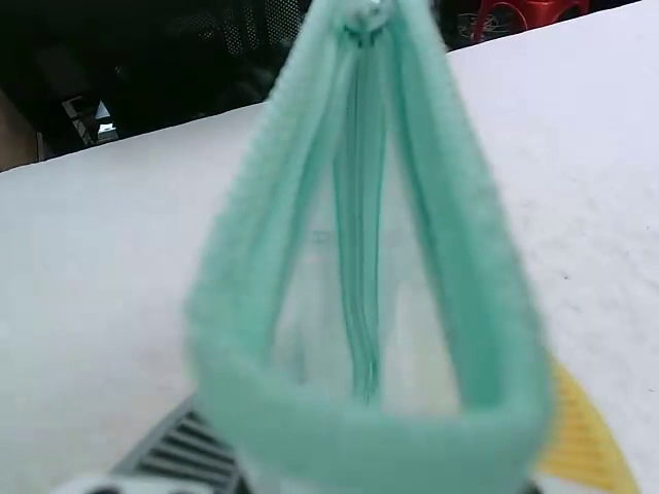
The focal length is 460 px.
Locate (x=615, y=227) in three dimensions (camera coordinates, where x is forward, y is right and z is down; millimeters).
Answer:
(327, 201, -13)

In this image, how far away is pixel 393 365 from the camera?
20.3cm

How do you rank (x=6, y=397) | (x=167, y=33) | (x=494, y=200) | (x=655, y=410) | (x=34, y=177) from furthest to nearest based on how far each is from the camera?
(x=167, y=33) > (x=34, y=177) > (x=494, y=200) > (x=6, y=397) > (x=655, y=410)

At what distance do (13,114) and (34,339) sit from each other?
4.772 feet

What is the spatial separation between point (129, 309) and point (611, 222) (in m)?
0.344

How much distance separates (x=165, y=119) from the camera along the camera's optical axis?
0.653m

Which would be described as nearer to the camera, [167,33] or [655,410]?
[655,410]

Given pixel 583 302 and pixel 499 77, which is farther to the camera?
pixel 499 77

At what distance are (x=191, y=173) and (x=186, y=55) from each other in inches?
9.04

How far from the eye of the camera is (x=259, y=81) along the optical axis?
62.1 cm

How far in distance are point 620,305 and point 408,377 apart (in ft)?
0.547

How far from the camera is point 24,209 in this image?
0.421 m

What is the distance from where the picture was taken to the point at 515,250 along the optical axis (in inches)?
12.48

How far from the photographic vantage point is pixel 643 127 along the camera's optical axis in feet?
1.320

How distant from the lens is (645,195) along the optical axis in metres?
0.346

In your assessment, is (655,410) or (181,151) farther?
(181,151)

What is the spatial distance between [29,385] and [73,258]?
0.360 ft

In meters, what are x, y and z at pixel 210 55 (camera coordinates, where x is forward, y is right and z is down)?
(0.583, -0.148, -0.239)

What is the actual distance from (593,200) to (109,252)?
0.374 meters

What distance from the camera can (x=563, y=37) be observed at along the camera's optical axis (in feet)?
1.737

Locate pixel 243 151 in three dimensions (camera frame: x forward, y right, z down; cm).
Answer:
(44.2, -8.1, -9.0)

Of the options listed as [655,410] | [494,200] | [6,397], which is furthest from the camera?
[494,200]

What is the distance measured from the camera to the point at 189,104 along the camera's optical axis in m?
0.638
